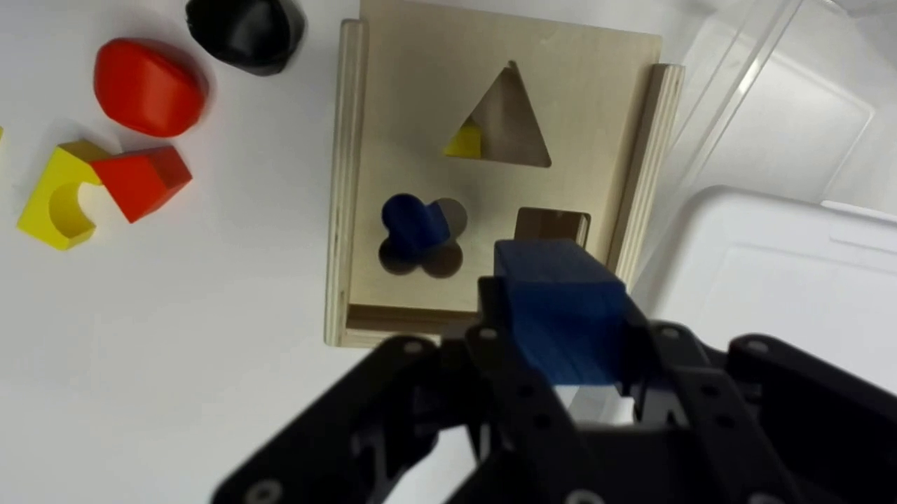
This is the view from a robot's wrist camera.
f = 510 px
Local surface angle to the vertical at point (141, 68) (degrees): 83°
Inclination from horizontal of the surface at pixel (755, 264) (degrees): 3°
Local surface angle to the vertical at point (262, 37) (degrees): 71°
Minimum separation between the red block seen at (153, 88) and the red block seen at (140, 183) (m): 0.011 m
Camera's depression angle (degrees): 69°
